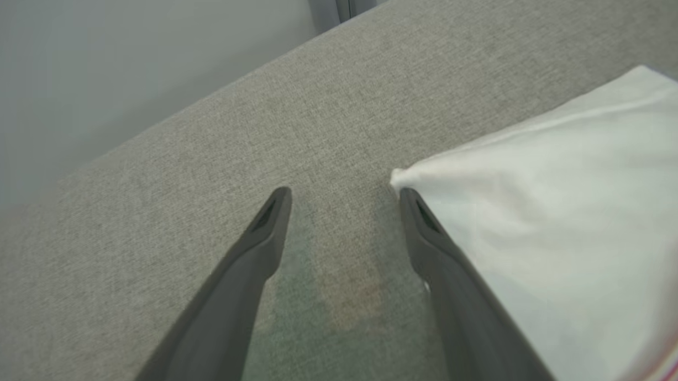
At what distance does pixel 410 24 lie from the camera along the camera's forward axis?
0.15 metres

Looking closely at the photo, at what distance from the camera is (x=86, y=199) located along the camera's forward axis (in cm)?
14.3

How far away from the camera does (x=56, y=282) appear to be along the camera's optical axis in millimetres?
128

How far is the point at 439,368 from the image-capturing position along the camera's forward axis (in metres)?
0.10

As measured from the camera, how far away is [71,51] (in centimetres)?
29.9

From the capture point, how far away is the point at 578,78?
0.12 m

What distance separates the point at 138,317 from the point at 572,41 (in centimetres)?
24.0

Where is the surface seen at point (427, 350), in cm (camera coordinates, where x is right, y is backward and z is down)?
(3.2, -9.7, 5.7)

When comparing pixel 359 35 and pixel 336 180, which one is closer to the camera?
pixel 336 180

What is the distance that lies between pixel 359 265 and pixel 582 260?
0.251 ft

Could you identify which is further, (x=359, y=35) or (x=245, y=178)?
(x=359, y=35)

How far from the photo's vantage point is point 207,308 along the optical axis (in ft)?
0.20

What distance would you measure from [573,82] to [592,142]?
0.03m

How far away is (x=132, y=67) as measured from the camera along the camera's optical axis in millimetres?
353

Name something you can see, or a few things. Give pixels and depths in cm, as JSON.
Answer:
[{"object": "white sleeve", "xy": [534, 212], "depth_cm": 9.7}]

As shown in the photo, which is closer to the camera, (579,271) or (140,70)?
(579,271)

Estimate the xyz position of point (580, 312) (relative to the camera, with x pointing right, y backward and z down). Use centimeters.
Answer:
(7.8, -8.6, 4.0)

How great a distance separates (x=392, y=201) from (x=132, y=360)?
12.9 cm
